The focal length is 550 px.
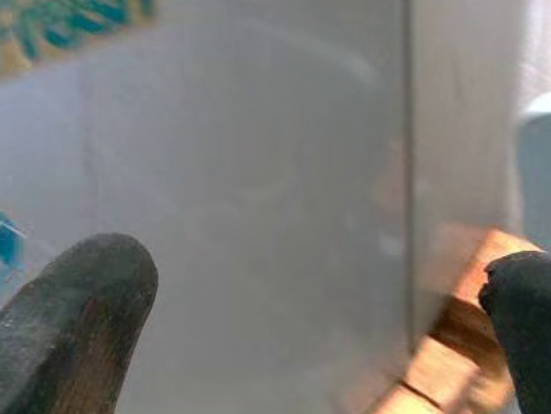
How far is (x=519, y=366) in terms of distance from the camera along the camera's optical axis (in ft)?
0.295

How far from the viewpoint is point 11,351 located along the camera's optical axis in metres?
0.062

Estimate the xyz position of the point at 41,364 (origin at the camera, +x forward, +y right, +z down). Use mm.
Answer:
(61, -27, 18)

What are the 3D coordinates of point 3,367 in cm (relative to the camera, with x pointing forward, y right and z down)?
(6.0, -3.1, 1.8)

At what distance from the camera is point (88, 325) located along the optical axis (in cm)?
7.0

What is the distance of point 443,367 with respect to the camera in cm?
78.8

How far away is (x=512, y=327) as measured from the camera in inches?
3.56

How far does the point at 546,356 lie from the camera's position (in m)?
0.081

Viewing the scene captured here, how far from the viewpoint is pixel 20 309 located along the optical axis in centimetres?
7.1

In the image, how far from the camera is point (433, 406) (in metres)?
0.750

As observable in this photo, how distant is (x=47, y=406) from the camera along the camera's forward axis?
60 millimetres

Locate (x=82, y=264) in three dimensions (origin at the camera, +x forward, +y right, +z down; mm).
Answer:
(84, -30, 9)
